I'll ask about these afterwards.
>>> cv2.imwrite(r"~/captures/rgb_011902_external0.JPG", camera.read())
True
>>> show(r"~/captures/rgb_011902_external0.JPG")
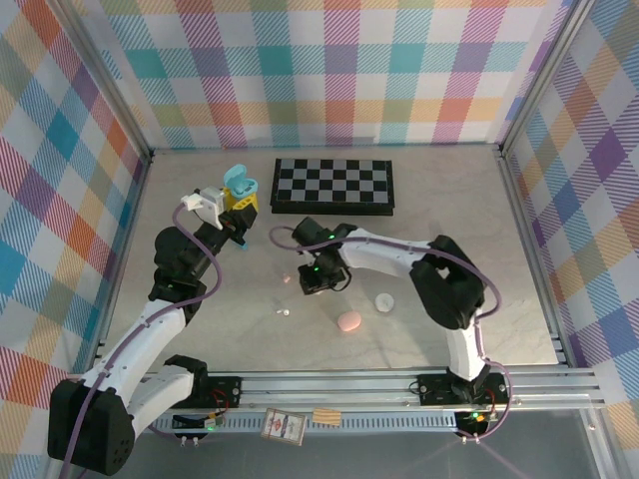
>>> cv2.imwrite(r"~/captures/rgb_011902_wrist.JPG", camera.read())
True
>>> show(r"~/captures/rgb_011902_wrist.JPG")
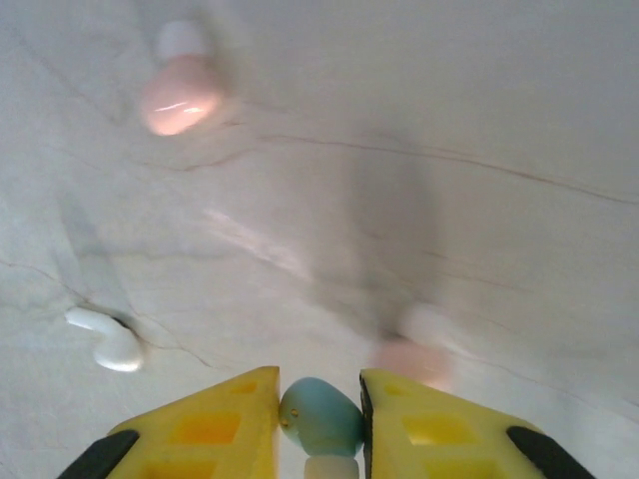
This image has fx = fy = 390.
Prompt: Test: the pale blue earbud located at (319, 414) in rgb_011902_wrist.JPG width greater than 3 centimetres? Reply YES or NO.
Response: NO

